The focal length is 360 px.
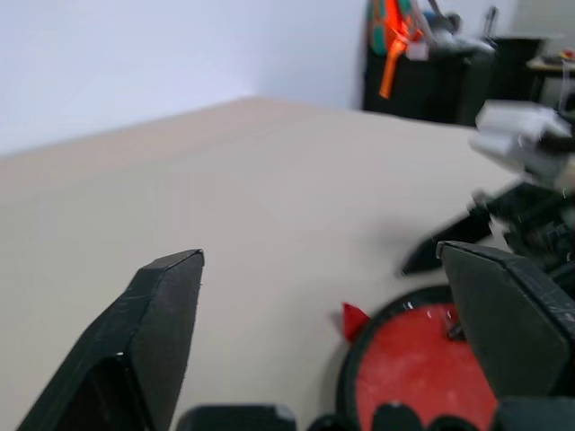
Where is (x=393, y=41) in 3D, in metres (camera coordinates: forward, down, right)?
(1.118, -0.561, 0.337)

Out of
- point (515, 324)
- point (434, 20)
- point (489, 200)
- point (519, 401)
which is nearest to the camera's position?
point (519, 401)

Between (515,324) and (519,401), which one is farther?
(515,324)

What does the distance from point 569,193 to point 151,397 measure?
220 mm

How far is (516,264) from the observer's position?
76 mm

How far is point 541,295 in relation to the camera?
0.066m

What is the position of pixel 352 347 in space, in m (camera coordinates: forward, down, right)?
(0.202, 0.075, 0.037)

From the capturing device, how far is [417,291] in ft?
0.779

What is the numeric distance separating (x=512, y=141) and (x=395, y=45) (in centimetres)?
108.1

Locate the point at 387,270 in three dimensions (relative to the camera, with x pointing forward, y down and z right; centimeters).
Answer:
(28.7, 4.4, 8.1)

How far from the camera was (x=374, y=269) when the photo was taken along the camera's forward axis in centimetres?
28.8

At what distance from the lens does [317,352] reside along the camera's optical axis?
217 millimetres

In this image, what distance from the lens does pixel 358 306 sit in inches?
9.92

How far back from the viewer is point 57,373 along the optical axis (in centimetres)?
5.6

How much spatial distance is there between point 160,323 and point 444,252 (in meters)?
0.084

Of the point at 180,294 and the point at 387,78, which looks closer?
the point at 180,294

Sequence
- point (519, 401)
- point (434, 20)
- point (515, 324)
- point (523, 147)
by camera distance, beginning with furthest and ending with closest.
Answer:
point (434, 20), point (523, 147), point (515, 324), point (519, 401)

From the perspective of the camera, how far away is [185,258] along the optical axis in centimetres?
9.2

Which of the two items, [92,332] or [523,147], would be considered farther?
[523,147]

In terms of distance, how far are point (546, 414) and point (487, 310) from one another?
1.56 inches

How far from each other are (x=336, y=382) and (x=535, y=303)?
0.149 m

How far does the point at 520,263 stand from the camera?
3.01 inches

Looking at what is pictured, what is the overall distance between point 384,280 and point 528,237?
10.5cm
